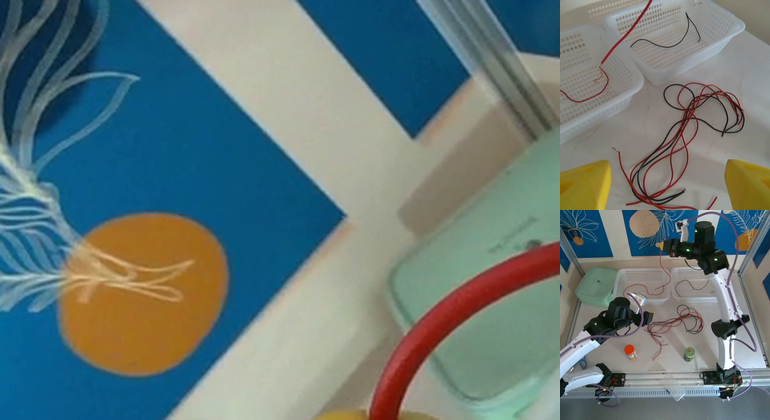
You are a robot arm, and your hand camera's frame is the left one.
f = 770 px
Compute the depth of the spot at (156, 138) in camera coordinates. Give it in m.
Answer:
0.708m
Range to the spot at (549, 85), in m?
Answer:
0.803m
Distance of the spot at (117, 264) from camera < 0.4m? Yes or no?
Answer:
no
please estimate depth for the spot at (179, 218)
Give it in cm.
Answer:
73.7cm
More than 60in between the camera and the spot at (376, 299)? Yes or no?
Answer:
no
